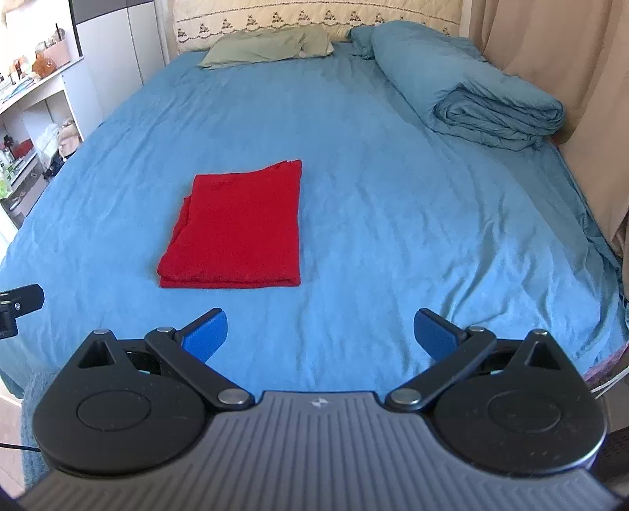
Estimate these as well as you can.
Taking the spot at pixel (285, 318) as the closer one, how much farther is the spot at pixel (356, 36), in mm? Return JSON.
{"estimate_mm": 852}

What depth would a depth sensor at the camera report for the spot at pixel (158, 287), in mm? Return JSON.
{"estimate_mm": 408}

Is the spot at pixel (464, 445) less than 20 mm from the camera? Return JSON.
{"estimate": false}

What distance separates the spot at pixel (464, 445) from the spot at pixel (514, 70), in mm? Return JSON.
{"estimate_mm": 1245}

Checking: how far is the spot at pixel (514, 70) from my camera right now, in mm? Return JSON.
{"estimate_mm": 774}

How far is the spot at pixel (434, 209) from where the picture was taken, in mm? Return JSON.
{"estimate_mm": 546}

